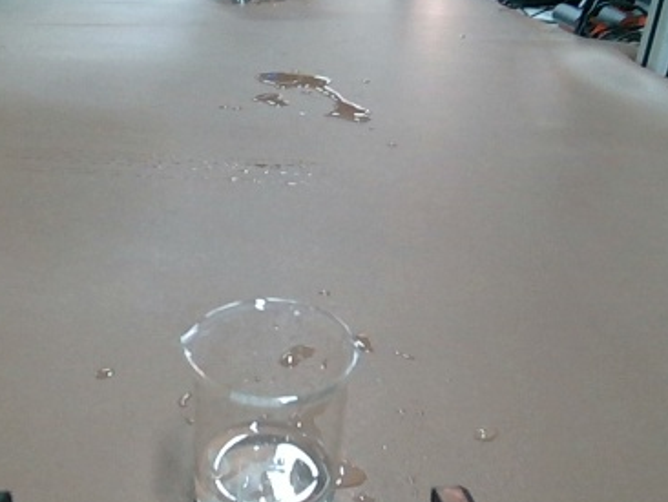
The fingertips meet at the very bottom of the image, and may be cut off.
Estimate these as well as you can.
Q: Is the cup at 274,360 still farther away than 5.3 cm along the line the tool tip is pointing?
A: yes
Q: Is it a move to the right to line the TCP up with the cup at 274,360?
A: yes
